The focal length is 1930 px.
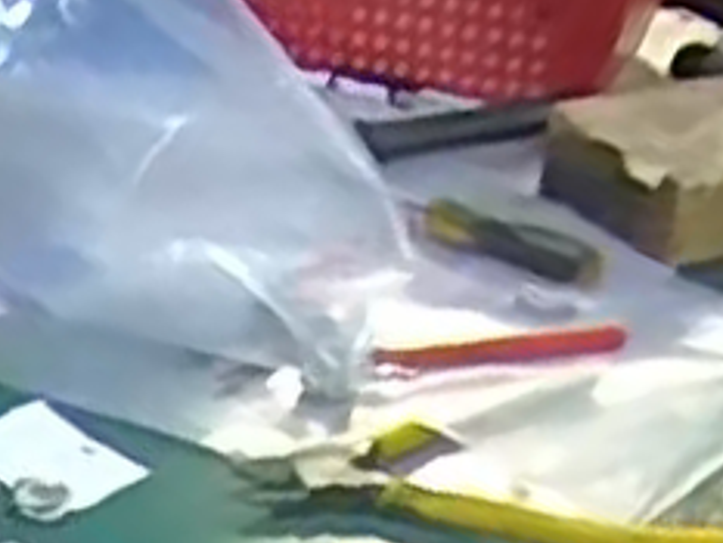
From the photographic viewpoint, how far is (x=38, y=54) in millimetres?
676

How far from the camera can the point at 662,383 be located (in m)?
0.726

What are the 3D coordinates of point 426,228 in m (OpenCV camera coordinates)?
(0.027, -0.018, 0.826)

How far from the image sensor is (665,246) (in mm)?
845

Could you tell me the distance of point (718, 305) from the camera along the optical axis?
78.8cm

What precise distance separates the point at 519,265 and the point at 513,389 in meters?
0.115

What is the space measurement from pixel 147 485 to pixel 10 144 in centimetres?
15.8

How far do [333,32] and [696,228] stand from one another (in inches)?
9.23

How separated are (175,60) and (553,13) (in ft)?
0.817

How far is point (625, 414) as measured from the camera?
69.8 centimetres

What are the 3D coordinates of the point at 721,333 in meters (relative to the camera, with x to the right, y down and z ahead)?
(0.136, 0.024, 0.763)

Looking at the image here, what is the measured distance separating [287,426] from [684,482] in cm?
13.3

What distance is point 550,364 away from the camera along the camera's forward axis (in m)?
0.728

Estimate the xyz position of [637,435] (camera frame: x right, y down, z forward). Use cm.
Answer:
(9.4, 5.7, 68.3)

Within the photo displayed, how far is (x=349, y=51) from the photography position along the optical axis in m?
0.991

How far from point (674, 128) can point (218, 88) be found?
225 millimetres

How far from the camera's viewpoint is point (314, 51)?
1006mm

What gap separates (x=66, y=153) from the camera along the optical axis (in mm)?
737
